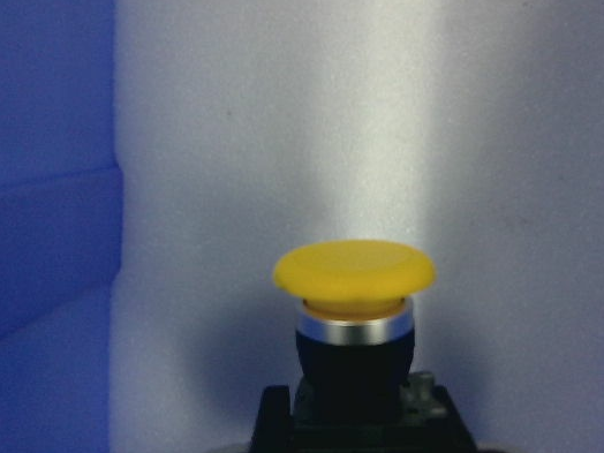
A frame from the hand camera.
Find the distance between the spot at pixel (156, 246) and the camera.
6.6 inches
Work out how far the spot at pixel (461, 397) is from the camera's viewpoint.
6.9 inches
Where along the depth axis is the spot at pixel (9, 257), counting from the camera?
4.4 inches
